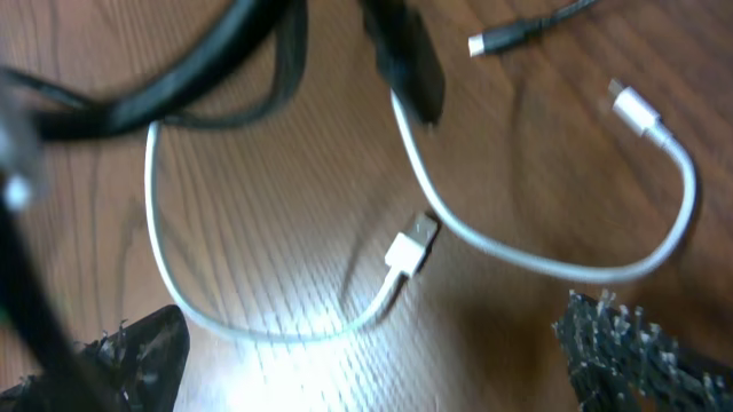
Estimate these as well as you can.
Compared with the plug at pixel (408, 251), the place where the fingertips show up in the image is lower.
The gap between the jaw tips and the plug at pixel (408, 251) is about 79mm.
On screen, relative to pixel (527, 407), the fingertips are higher.
